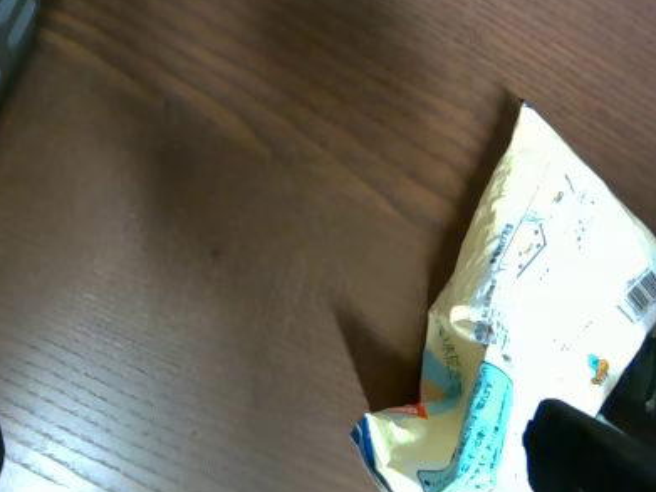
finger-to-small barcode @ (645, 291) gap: 0.254 meters
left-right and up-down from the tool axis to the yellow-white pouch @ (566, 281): Right: 0.141 meters, down: 0.055 meters
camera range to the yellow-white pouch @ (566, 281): 0.249 meters
